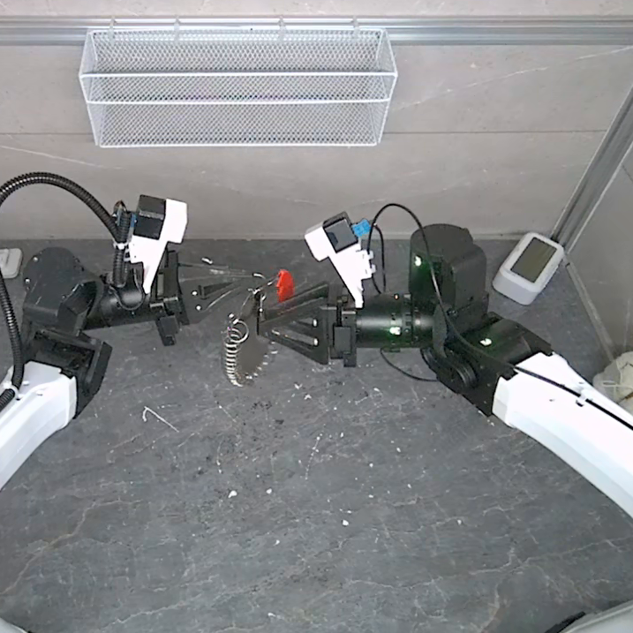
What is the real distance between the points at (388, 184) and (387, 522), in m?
0.595
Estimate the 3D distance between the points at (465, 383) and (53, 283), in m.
0.386
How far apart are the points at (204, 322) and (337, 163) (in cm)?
57.7
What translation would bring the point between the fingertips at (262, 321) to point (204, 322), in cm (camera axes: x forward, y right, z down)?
-2.0, -6.3, 0.0
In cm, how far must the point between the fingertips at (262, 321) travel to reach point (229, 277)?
7.6
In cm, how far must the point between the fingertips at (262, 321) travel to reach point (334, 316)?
9.2
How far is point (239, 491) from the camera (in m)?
0.918
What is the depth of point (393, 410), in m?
1.002
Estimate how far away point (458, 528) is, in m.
0.886
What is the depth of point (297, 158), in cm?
113.7
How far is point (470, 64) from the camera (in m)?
1.002
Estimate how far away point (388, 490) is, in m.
0.919
